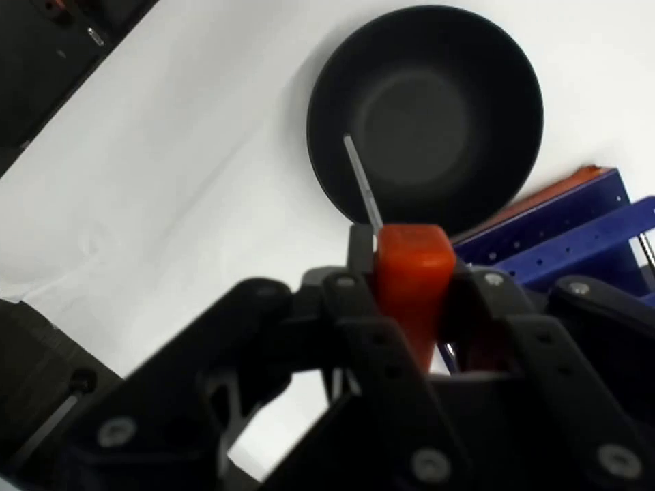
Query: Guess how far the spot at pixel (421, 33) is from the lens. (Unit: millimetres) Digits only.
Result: 409
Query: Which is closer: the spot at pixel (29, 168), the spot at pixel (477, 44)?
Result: spot at pixel (477, 44)
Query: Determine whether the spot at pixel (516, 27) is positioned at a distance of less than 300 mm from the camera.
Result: no
